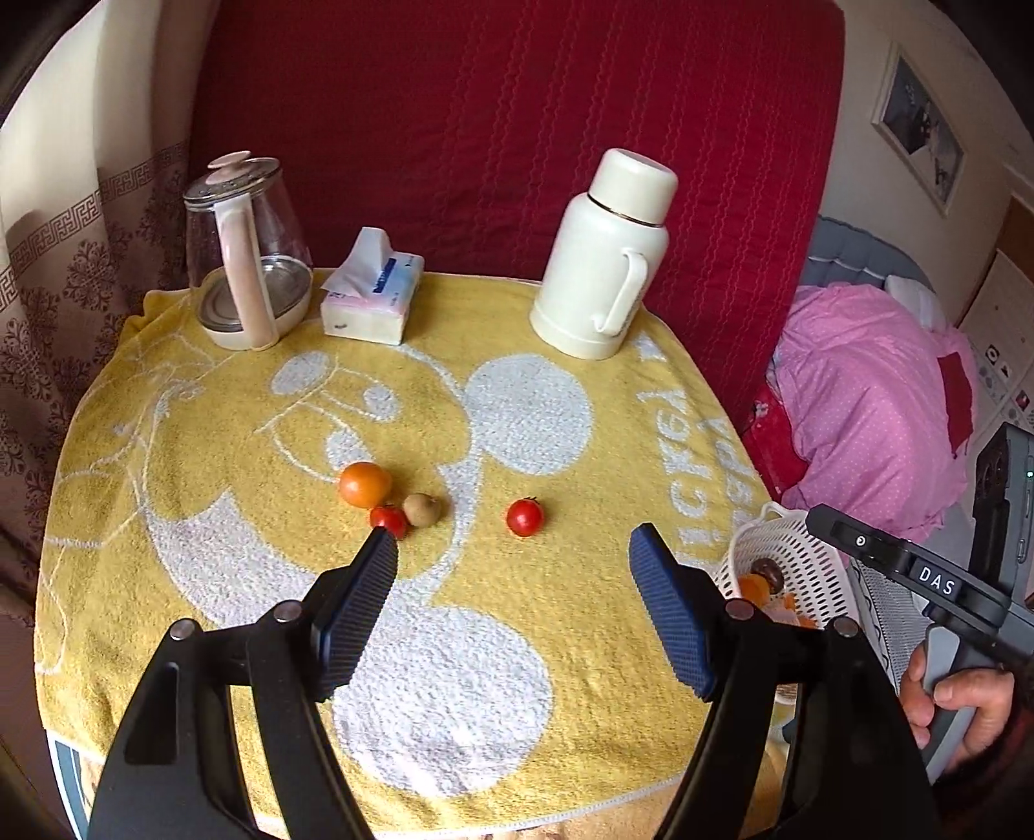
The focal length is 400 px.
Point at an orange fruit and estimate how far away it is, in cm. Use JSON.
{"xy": [365, 484], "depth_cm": 28.2}
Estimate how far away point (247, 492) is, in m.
0.28
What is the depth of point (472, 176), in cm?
75.2
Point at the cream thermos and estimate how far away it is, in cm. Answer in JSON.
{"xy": [601, 259], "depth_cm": 38.3}
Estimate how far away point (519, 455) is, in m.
0.37
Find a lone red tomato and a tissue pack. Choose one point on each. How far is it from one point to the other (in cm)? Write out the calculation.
Lone red tomato: pixel (525, 516), depth ~ 30.5 cm
Tissue pack: pixel (373, 293), depth ~ 39.4 cm
Difference in the image plane ~ 26.7 cm
Depth difference = 39.4 - 30.5 = 8.9 cm
Distance = sqrt(difference in the image plane**2 + depth difference**2) = sqrt(26.7**2 + 8.9**2) = 28.1 cm
